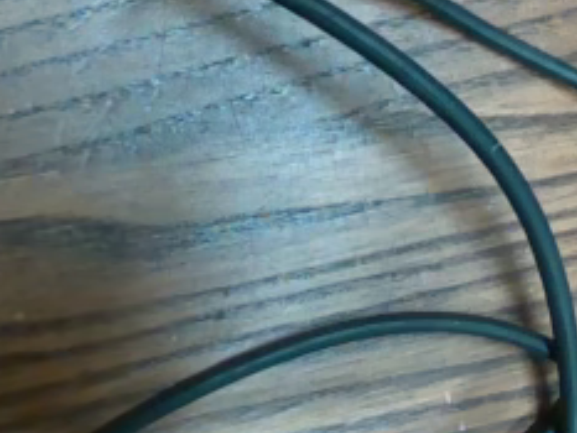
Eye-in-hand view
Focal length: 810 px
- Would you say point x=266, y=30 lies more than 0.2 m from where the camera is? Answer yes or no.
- No
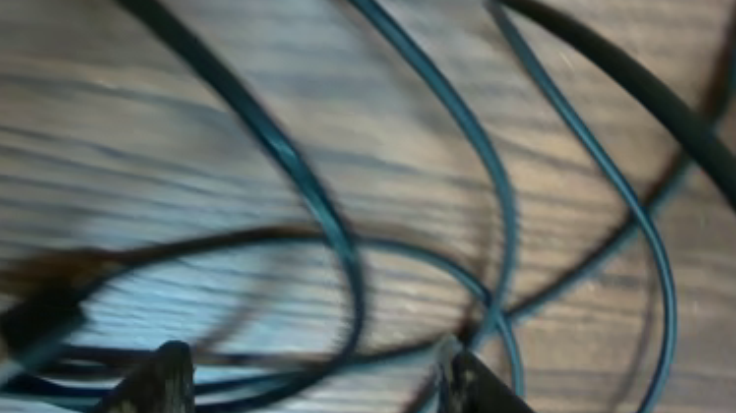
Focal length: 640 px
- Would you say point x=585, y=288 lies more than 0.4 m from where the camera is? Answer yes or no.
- No
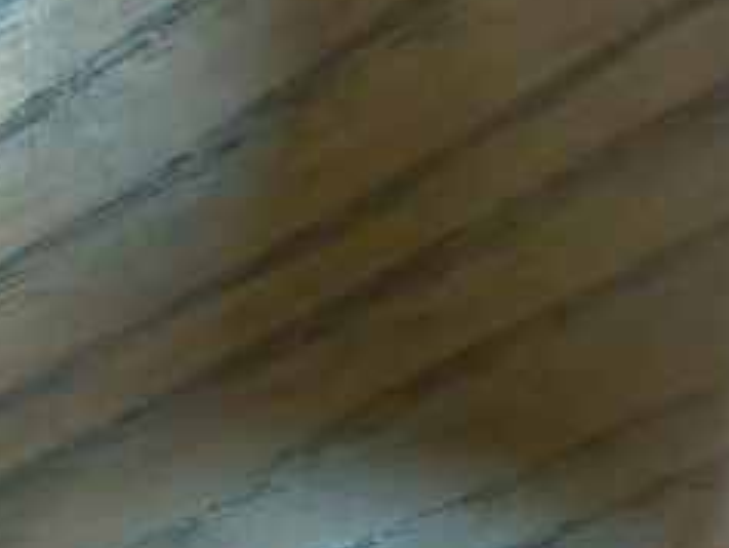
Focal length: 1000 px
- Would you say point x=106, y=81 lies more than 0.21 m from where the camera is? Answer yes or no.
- No
